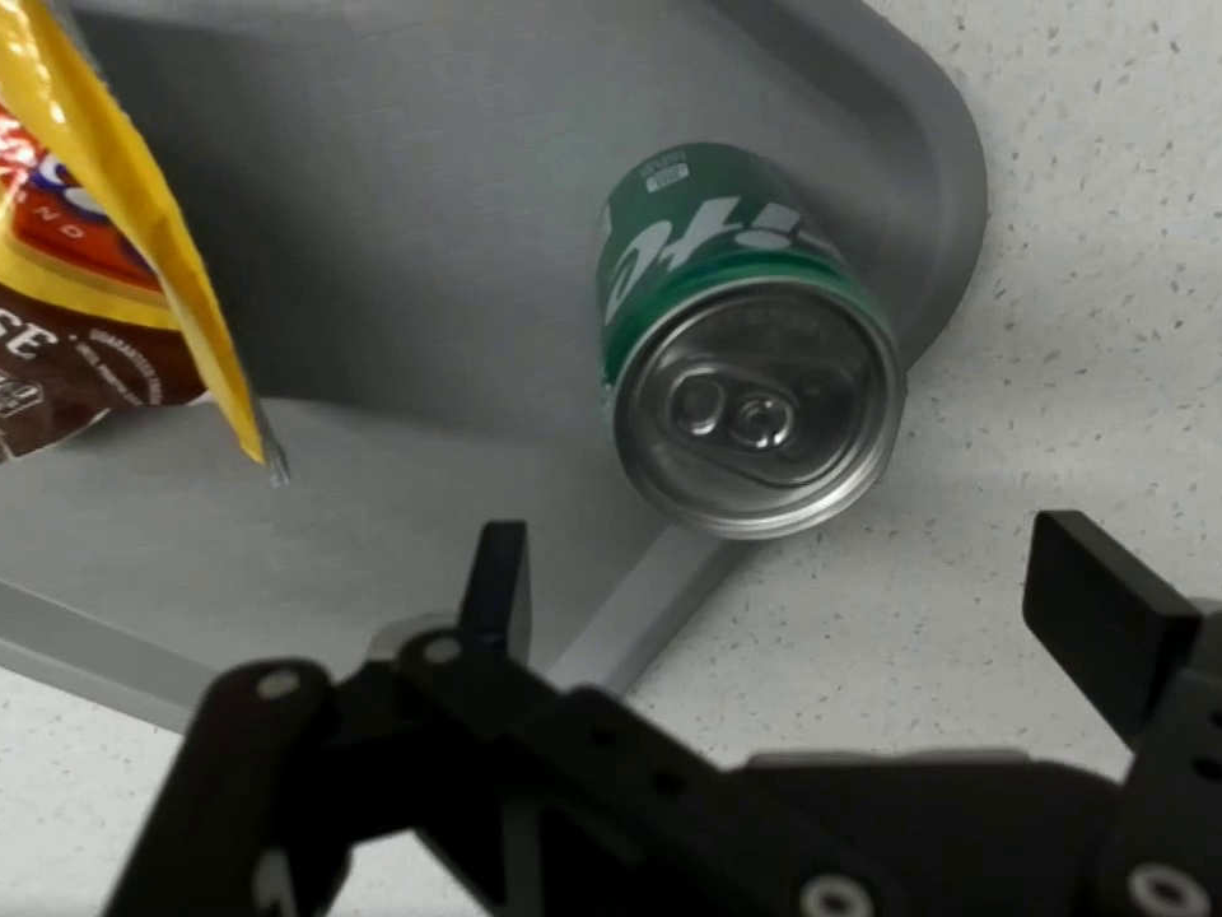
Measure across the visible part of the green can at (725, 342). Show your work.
Physical size ≈ 5.0 cm
Edge pixels: (604, 378), (875, 298)
Apparent size = sqrt((875 - 604)^2 + (378 - 298)^2) = 283 px
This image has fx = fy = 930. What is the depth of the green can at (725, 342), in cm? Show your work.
Depth = focal length * physical size / apparent size = 930 * 5.0 / 283 = 16.4 cm
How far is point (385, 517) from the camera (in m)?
0.300
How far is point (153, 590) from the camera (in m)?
0.310
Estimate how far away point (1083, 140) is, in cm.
25.5
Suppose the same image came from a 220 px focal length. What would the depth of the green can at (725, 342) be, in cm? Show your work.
Depth = focal length * physical size / apparent size = 220 * 5.0 / 283 = 3.9 cm
